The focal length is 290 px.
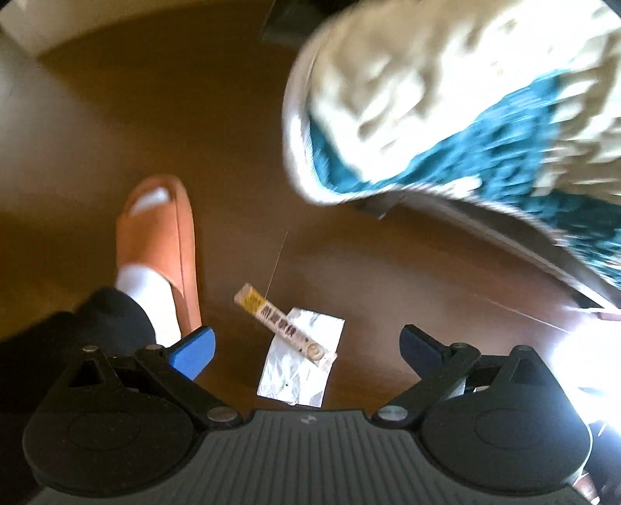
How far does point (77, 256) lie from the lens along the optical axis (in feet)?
1.275

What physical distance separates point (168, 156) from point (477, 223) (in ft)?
1.498

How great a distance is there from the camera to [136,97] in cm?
40.7

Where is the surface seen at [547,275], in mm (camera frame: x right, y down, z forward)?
(473, 34, 428)

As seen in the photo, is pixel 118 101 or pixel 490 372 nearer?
pixel 490 372

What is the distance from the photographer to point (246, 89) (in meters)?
0.419

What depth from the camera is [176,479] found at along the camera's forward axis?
0.120ft

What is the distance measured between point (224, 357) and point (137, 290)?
0.525ft

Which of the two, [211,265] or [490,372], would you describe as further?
[211,265]

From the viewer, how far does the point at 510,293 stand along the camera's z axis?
42.1cm

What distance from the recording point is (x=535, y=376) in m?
0.063

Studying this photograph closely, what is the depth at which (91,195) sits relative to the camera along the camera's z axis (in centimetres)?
39.6

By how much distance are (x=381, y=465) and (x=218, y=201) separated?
413 mm

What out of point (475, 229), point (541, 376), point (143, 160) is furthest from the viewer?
point (143, 160)

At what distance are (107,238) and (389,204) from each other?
0.436 meters

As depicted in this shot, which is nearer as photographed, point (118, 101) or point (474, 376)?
point (474, 376)

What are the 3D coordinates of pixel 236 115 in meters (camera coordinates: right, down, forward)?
(-0.112, -0.227, 0.416)

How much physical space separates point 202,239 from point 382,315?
0.286 m

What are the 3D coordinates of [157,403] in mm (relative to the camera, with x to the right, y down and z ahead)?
(-36, 35, 58)

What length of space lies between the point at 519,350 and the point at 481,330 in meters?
0.415

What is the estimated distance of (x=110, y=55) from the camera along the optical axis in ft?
1.341

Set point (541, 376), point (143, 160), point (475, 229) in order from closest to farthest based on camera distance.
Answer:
point (541, 376), point (475, 229), point (143, 160)

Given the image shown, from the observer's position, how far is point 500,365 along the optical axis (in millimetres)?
73
